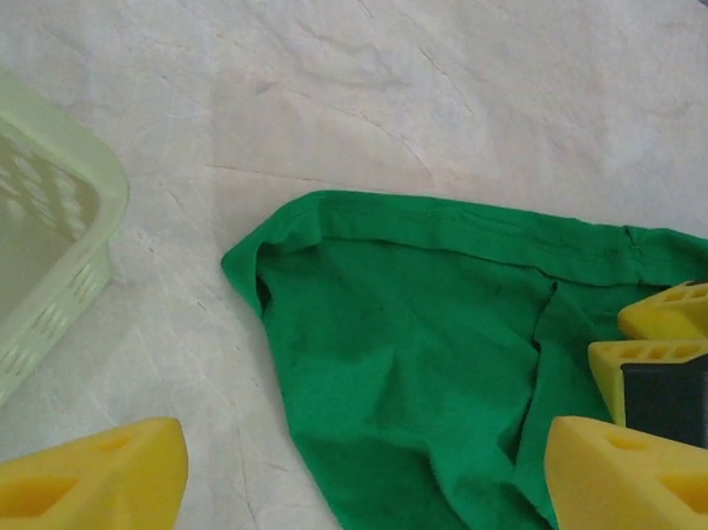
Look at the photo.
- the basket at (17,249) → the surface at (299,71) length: 154 millimeters.
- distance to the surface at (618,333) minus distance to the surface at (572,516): 194 millimeters.
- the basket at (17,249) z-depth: 194 millimeters.
